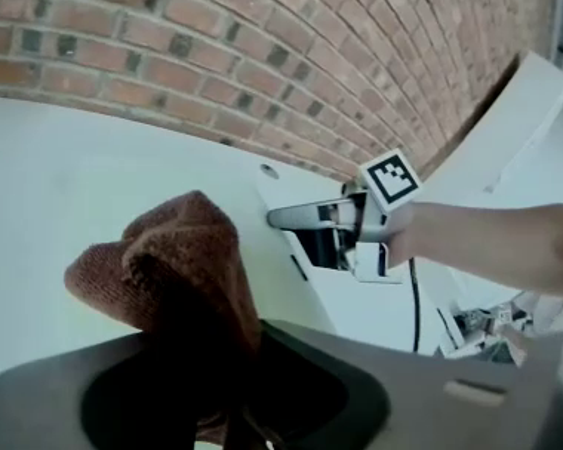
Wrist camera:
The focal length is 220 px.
Please report the distance between the lens and the spot at (387, 30).
[1] 85.2 cm
[2] 45.0 cm
Answer:
2
Ranking the spot at (357, 336) and the cloth at (181, 271) by distance from the camera, which comes out farther?
[1] the spot at (357, 336)
[2] the cloth at (181, 271)
Answer:
1
In this picture, how far from the camera is the spot at (243, 342)?
[1] 7.4 cm
[2] 13.4 cm
[3] 4.1 cm
Answer:
1
The spot at (322, 243) or the spot at (282, 175): which one is farther away from the camera?
[1] the spot at (282, 175)
[2] the spot at (322, 243)
Answer:
1
Need depth of the spot at (175, 144) from the camera.
[1] 19.9 cm
[2] 39.0 cm
Answer:
2
Checking: how far is the cloth at (181, 271) from the spot at (425, 196)?
[1] 93.2 cm
[2] 139.2 cm
Answer:
2
How far into the scene is the spot at (425, 196), counting from the camera?
[1] 116.9 cm
[2] 201.9 cm
[3] 348.8 cm
Answer:
1
